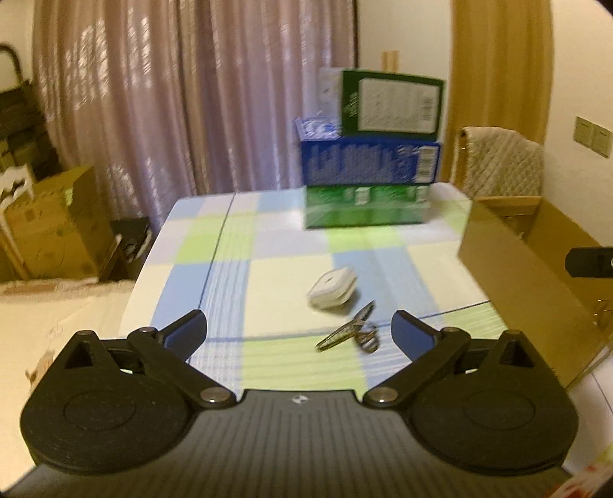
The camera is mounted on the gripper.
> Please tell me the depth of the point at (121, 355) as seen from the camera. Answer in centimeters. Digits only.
7.8
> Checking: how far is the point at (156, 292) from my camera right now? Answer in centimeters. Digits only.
43.6
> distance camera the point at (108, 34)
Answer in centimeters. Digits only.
92.2
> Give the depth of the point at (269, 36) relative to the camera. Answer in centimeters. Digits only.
113.2
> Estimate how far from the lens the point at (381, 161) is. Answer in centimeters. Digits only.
50.4
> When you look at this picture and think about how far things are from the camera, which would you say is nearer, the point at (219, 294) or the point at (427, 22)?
point at (219, 294)
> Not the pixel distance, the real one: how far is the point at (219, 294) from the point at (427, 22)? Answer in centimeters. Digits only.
94.0
